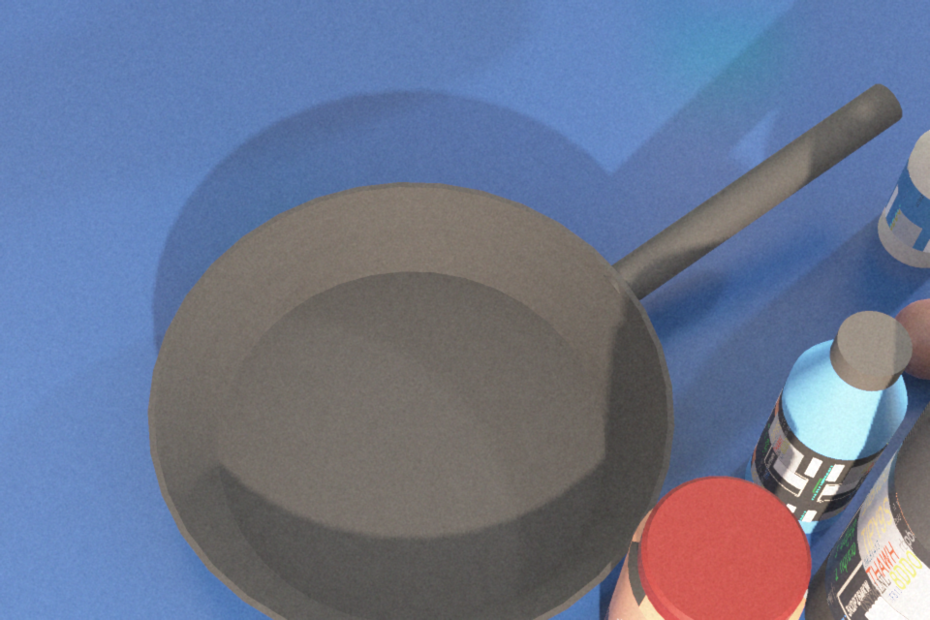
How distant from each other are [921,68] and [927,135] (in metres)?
0.129

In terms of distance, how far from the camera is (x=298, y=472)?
724 millimetres

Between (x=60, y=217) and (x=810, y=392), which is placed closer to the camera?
(x=810, y=392)

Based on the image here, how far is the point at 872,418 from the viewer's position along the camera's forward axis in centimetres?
62.8

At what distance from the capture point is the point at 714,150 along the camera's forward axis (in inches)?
32.71

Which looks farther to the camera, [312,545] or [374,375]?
[374,375]

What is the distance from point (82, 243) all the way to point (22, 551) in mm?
168

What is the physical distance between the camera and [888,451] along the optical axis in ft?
2.441

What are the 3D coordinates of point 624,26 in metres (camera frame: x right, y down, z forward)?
(0.091, -0.162, 0.872)

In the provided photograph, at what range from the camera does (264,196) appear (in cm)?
80.6

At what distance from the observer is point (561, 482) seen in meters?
0.726

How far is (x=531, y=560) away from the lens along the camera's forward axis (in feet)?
2.316

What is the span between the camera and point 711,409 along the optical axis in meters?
0.752

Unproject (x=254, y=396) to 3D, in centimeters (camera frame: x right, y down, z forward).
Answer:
(-10.2, 4.2, 74.3)

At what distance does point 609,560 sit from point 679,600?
0.317 feet

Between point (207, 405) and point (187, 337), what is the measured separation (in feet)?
0.114
